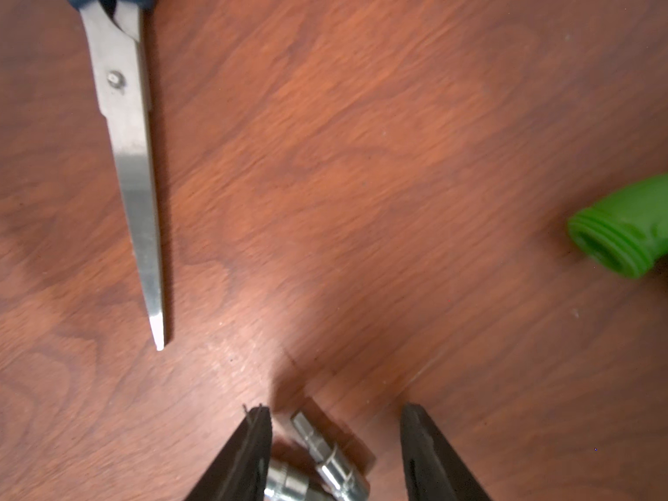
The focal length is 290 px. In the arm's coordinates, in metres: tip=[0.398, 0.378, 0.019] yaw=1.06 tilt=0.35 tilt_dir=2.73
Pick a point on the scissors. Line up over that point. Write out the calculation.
Scissors: at (112, 19)
Where the gripper would land: (340, 415)
Error right in the picture ~ -0.069 m
Error up in the picture ~ 0.116 m
Picture right, in the arm's axes = (cos(yaw), sin(yaw)) = (cos(1.06), sin(1.06)) = (0.489, 0.872)
Picture up, in the arm's axes = (-sin(yaw), cos(yaw)) = (-0.872, 0.489)
Move = error right * picture right + error up * picture up = -0.069 * (0.489, 0.872) + 0.116 * (-0.872, 0.489) = (-0.135, -0.003) m
Target = tip + move = (0.398, 0.378) + (-0.135, -0.003) = (0.263, 0.375) m
Length of the move = sqrt((-0.135)**2 + (-0.003)**2) = 0.135 m
Lined up already (within 0.02 m)? 0.135 >= 0.02, so no
